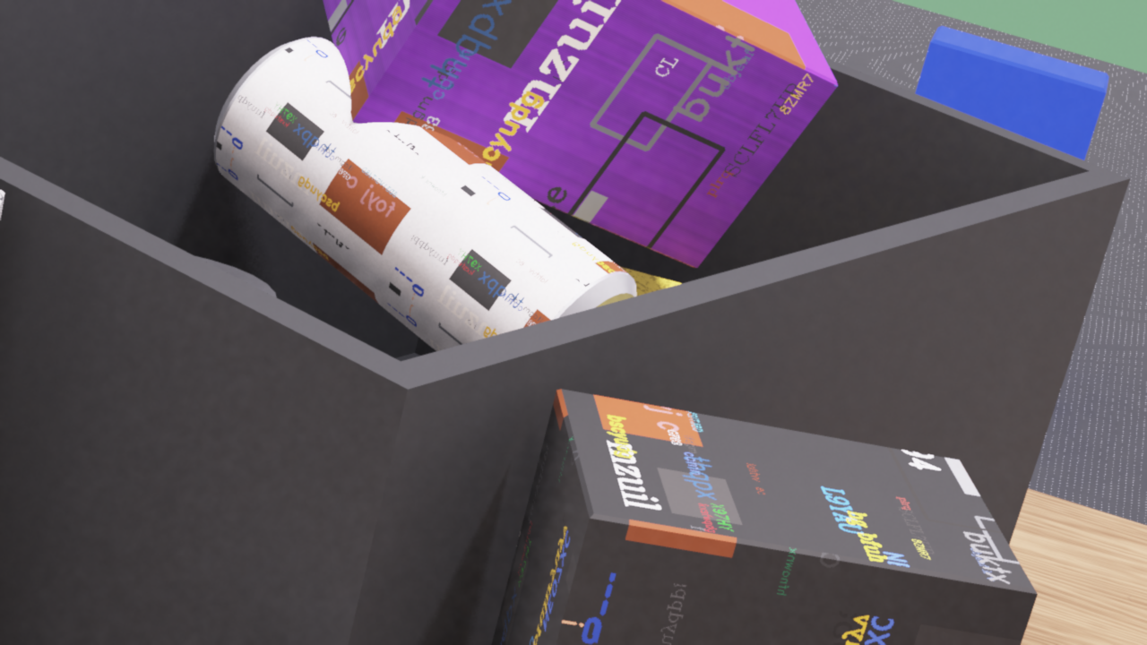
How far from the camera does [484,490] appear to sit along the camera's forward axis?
566 mm

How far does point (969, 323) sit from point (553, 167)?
0.134 metres

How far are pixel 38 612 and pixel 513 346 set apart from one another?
0.133m

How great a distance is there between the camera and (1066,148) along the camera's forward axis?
3003 millimetres

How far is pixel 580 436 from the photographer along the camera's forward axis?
0.542 m

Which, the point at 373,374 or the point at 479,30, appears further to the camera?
the point at 479,30

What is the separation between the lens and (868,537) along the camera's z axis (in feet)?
1.734

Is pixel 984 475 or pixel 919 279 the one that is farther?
pixel 984 475

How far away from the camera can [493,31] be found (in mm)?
748

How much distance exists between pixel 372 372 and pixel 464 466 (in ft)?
0.125

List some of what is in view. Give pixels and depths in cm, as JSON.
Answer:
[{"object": "can", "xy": [402, 207], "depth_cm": 74.5}]

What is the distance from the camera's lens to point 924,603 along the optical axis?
52.2 centimetres

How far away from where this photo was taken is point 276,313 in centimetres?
54.5

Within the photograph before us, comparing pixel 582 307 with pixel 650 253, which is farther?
pixel 650 253

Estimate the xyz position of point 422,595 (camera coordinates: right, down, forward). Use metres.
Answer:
(-0.033, 0.060, 0.562)

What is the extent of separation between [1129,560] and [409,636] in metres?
0.489

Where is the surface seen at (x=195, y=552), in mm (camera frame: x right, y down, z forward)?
(-83, 51, 566)

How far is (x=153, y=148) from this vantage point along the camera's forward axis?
0.824m
